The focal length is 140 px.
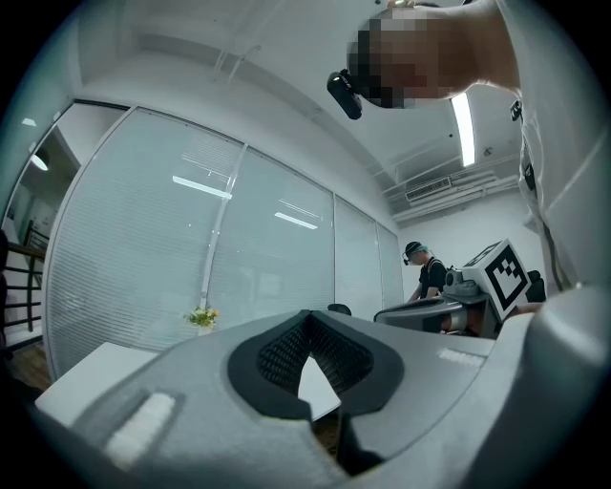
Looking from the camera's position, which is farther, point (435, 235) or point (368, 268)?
point (435, 235)

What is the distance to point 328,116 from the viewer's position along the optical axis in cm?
173.5

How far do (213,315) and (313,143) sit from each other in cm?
208.1

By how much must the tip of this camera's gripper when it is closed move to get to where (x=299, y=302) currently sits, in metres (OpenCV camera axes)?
(-0.073, 0.421, 0.979)

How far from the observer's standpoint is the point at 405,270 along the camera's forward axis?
8.899ft

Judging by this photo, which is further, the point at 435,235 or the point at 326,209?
the point at 435,235

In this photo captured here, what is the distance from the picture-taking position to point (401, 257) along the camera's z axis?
9.207 ft

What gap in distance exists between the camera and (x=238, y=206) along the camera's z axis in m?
0.948

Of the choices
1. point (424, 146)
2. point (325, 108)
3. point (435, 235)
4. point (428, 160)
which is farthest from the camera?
point (435, 235)

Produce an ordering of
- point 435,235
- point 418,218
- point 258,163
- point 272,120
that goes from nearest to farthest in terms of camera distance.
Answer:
1. point 258,163
2. point 272,120
3. point 435,235
4. point 418,218

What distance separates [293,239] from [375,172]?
98.04 inches

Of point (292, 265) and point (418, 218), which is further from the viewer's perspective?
point (418, 218)

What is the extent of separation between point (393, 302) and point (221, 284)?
2.577 metres

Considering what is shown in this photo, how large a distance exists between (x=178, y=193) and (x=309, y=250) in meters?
1.078

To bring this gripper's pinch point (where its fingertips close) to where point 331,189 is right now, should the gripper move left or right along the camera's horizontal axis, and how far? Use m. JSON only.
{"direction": "right", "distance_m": 0.286}

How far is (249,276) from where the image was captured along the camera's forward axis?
35.59 inches

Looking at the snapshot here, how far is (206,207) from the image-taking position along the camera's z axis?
80.7 centimetres

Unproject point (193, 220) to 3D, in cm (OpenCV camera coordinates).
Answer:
(-69.8, -13.6, 74.3)

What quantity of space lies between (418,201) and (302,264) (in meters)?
2.764

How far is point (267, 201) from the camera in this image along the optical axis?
1.110 m

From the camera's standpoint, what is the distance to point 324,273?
131.8cm

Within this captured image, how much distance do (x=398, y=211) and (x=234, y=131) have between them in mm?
3488

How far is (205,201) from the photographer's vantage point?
2.656 feet

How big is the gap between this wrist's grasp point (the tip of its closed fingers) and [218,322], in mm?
912

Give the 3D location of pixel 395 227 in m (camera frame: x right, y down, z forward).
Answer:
(2.005, -0.332, 2.982)

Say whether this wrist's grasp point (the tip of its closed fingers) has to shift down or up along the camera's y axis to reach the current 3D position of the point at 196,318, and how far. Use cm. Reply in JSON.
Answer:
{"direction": "down", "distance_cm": 29.8}

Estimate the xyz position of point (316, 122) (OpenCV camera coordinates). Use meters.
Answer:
(0.138, -1.858, 1.859)
